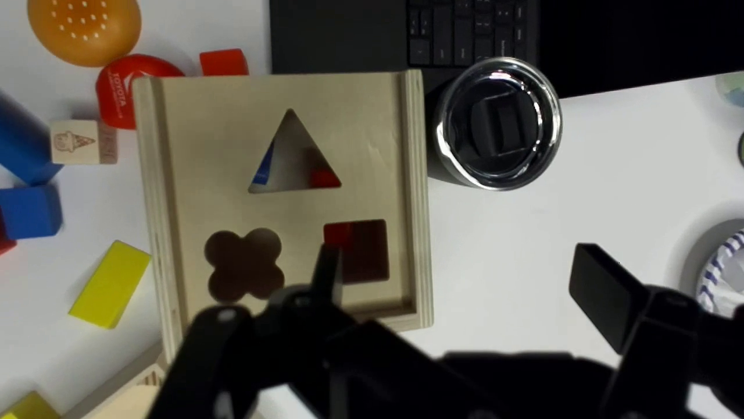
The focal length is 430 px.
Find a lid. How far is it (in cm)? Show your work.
Position in the image: (497, 127)
Edges: (497, 57), (497, 190)
Apparent size = 190 − 57 = 133 px
Physical size ≈ 7.1 cm
Depth = focal length × physical size / apparent size = 430 × 7.1 / 133 = 23.0 cm
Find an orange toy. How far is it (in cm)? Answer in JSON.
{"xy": [86, 29], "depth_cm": 29.4}
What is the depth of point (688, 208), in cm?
42.8
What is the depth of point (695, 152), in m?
0.422
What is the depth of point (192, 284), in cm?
20.9
